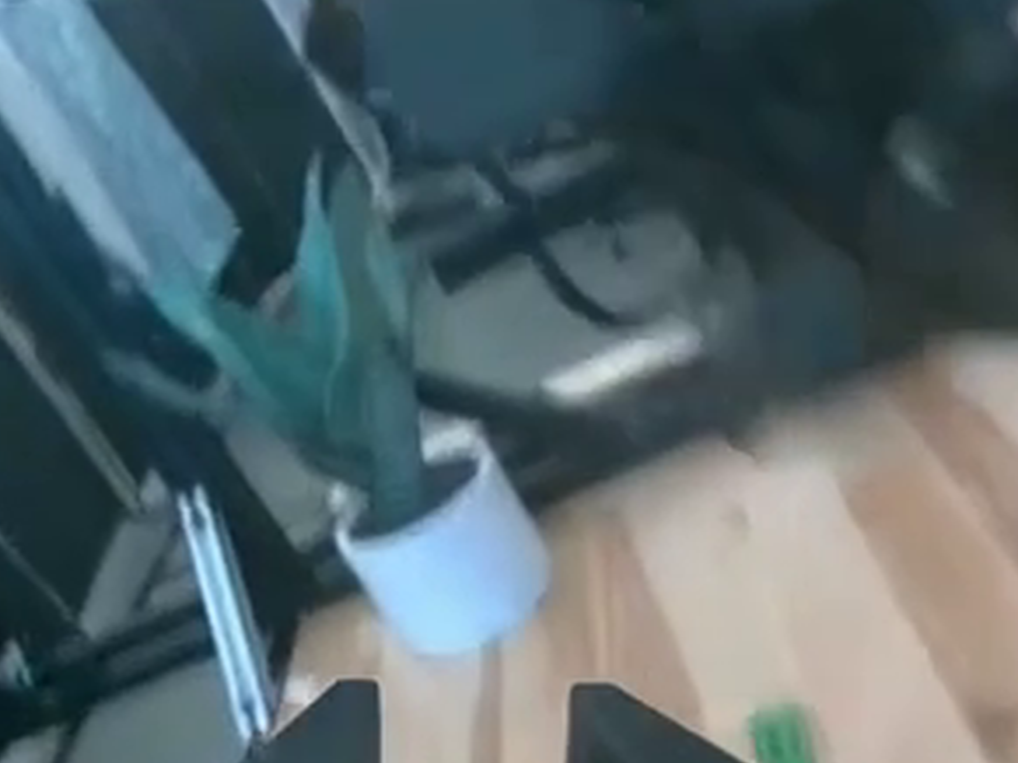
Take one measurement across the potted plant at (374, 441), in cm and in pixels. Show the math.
Real span ≈ 20.8 cm
Edges: (266, 305), (520, 625)
Span in pixels = √((520 - 266)² + (625 - 305)²) = 409 px
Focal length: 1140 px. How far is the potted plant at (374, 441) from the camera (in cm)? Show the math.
Distance from the camera = focal length × real span / span in pixels = 1140 × 20.8 / 409 = 58.0 cm
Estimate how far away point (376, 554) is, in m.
0.580
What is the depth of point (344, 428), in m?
0.561
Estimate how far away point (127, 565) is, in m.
3.667
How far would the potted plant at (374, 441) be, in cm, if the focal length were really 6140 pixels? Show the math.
Distance from the camera = focal length × real span / span in pixels = 6140 × 20.8 / 409 = 312.3 cm
